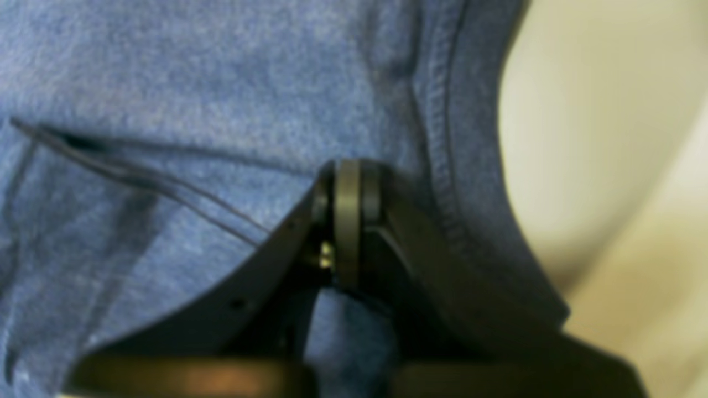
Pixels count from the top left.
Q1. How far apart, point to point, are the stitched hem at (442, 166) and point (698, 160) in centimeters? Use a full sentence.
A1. From the stitched hem at (442, 166) to point (698, 160) it is 11.2 cm.

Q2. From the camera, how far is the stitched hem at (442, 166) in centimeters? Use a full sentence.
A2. The distance between the camera and the stitched hem at (442, 166) comes out to 11.1 cm.

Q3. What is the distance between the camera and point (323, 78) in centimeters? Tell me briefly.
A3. Point (323, 78) lies at roughly 11.2 cm from the camera.

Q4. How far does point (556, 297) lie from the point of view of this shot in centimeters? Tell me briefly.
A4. Point (556, 297) is at a depth of 11.3 cm.

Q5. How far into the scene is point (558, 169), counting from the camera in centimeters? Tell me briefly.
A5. Looking through the camera, point (558, 169) is about 12.3 cm away.

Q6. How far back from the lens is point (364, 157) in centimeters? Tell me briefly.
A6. The depth at point (364, 157) is 11.1 cm.

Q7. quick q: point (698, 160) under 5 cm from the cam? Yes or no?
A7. No

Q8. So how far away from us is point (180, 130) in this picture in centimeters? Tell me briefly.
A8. From the lens, point (180, 130) is about 11.5 cm away.

